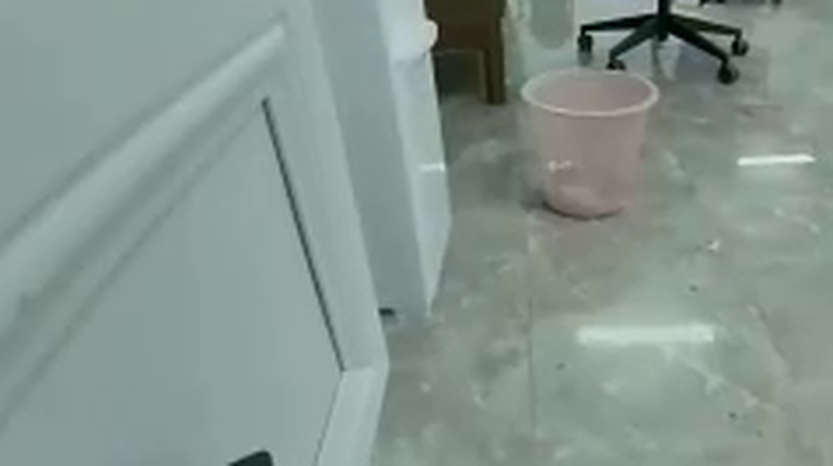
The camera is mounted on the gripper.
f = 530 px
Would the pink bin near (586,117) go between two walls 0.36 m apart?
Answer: Yes.
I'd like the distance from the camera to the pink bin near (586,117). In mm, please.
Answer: 928
